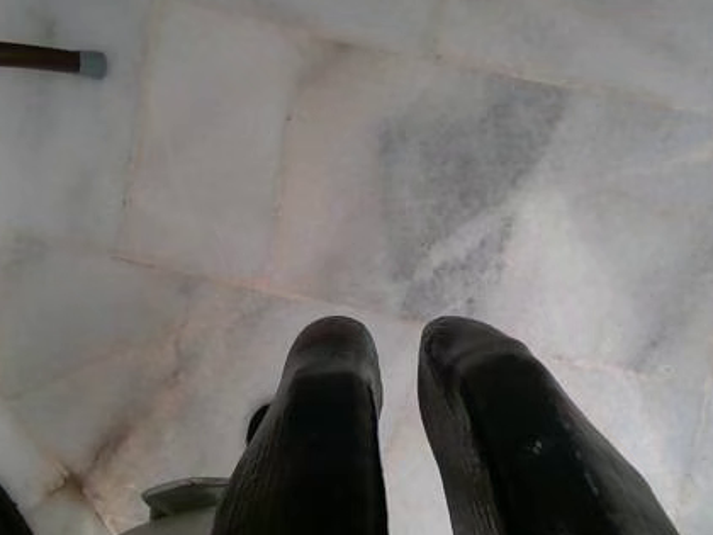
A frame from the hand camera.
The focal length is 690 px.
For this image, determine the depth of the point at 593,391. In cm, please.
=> 65.5 cm
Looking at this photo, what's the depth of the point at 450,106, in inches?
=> 26.9 in
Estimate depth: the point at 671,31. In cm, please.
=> 69.2 cm
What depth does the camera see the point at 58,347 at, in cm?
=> 65.3 cm
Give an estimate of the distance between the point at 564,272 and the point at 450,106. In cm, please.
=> 19.5 cm
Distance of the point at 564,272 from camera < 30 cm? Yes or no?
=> no
